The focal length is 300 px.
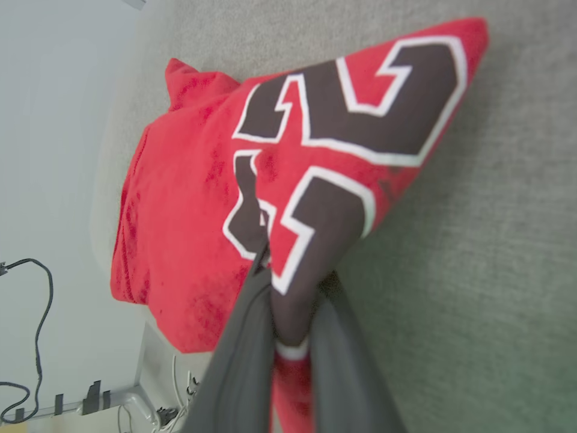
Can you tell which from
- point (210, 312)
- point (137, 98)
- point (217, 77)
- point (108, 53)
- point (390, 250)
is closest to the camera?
point (390, 250)

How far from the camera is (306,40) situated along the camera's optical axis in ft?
0.489

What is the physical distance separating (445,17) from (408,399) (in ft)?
0.446

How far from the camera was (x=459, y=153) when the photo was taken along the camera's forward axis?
9.4 cm

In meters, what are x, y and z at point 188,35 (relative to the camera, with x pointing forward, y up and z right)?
(0.265, 0.167, -0.092)

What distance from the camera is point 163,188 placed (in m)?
0.170

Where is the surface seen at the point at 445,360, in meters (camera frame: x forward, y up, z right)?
(0.094, -0.047, 0.051)

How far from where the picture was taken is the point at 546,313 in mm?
77

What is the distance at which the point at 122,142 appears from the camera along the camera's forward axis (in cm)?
36.3

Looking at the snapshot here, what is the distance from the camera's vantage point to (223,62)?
0.207 m

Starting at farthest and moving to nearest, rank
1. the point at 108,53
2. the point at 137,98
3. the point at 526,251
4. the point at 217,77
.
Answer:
the point at 108,53
the point at 137,98
the point at 217,77
the point at 526,251

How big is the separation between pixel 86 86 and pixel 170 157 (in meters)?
0.839

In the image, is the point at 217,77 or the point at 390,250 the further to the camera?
the point at 217,77

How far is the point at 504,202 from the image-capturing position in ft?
0.279

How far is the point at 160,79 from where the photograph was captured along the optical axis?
29.4 cm

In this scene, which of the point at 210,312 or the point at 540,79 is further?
the point at 210,312

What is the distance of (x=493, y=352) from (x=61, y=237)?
956 millimetres

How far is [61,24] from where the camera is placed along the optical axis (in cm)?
75.5

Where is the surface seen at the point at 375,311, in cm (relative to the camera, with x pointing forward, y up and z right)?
(11.2, -3.6, 3.3)

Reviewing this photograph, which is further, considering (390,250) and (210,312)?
(210,312)

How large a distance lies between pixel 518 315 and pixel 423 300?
27 millimetres

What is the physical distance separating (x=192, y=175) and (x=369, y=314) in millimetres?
106
